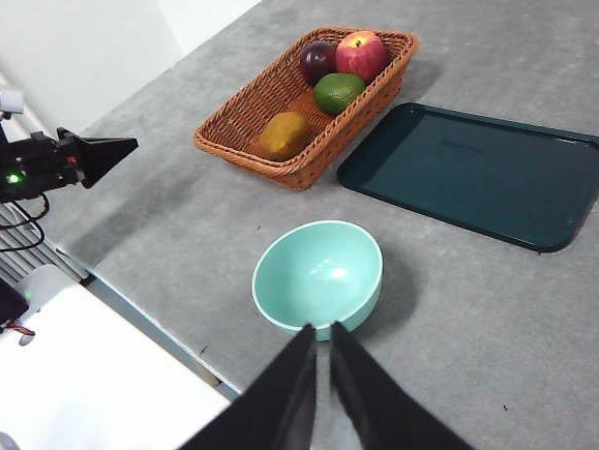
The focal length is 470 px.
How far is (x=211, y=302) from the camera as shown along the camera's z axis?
49.9cm

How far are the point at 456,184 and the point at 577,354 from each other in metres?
0.21

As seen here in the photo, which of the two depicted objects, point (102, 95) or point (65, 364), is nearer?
point (65, 364)

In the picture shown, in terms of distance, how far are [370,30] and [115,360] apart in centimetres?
52.4

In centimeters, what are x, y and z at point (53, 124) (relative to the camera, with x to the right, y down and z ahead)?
(-75.0, -30.7, 146.9)

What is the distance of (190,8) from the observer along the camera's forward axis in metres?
1.50

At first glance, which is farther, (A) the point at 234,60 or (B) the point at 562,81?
(A) the point at 234,60

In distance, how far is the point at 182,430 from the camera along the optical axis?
41.3 centimetres

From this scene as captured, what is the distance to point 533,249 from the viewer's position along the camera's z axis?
16.67 inches

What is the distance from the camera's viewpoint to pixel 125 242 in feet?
2.00

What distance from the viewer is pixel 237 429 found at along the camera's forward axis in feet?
0.25

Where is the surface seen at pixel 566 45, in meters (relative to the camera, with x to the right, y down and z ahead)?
(0.356, -0.241, 0.611)

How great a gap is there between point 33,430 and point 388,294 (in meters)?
0.36

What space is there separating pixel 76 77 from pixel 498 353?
1.49 m

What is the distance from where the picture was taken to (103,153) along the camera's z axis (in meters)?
0.56

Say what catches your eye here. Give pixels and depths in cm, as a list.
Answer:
- plate [479, 171]: 50.3 cm
- bowl [318, 274]: 46.2 cm

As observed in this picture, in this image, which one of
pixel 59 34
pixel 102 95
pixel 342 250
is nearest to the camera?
pixel 342 250

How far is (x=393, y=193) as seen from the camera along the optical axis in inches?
20.46
